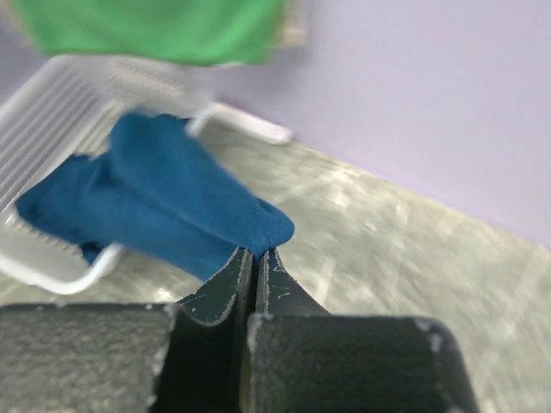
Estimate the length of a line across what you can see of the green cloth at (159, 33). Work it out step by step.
Real span ≈ 27.7 cm
Opposite edges: (26, 33), (276, 33)
Apparent span = 276 - 26 = 250 px
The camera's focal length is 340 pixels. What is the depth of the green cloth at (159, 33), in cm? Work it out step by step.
Distance = focal length × real span / apparent span = 340 × 27.7 / 250 = 37.7 cm
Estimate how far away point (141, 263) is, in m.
0.50
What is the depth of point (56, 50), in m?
0.39
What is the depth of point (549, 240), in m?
0.53
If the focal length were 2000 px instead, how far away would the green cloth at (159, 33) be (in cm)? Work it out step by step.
Distance = focal length × real span / apparent span = 2000 × 27.7 / 250 = 221.6 cm
